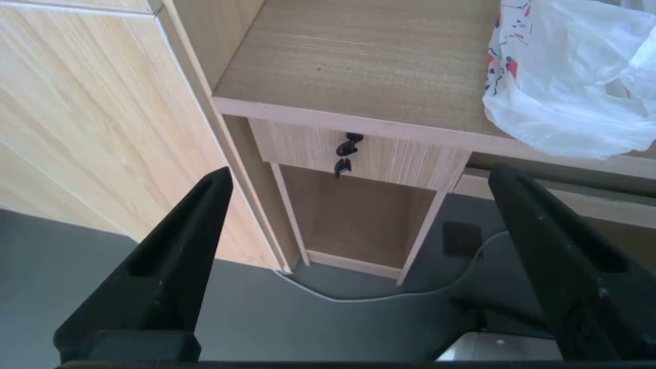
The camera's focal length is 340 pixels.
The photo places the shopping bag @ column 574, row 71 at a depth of 26.0 cm.
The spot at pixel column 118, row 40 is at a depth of 34.2 cm.
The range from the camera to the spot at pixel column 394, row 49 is 43.8 cm.
